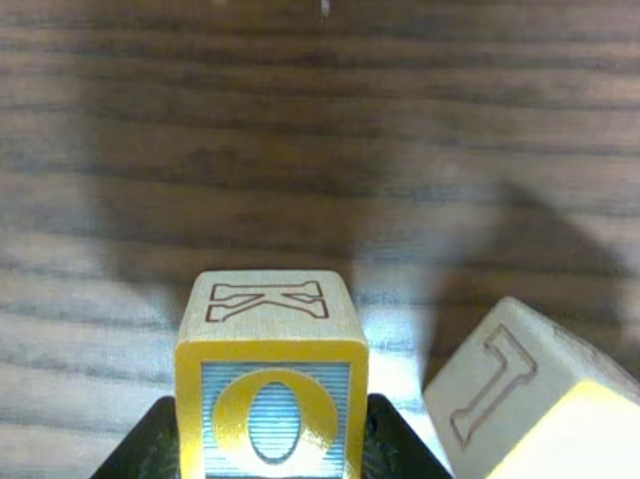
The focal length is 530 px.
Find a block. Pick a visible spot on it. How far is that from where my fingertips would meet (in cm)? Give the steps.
Where the fingertips would meet: pixel (255, 427), depth ≈ 9.5 cm
Block: pixel (273, 348), depth ≈ 7.8 cm
Forward = object depth − fingertip depth = 7.8 − 9.5 = -1.7 cm
Right of the fingertips ≈ 0.3 cm
Down from the fingertips ≈ -1.8 cm
Straight-line distance = √(forward² + right² + down²) = √((-1.7)² + 0.3² + (-1.8)²) = 2.5 cm
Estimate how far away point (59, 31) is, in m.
0.093
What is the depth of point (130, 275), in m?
0.108
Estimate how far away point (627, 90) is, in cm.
9.3
